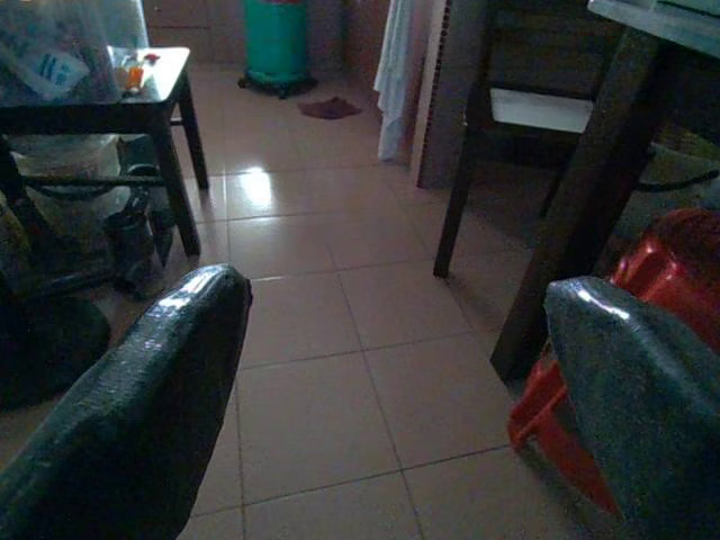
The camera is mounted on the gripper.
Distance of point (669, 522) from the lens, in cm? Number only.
6.6
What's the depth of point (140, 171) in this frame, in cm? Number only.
121.4
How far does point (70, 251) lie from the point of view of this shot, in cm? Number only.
111.7
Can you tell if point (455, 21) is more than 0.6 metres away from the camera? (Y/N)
Y
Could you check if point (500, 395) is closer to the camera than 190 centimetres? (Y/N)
Y
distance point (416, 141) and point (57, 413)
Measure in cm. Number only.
150.8
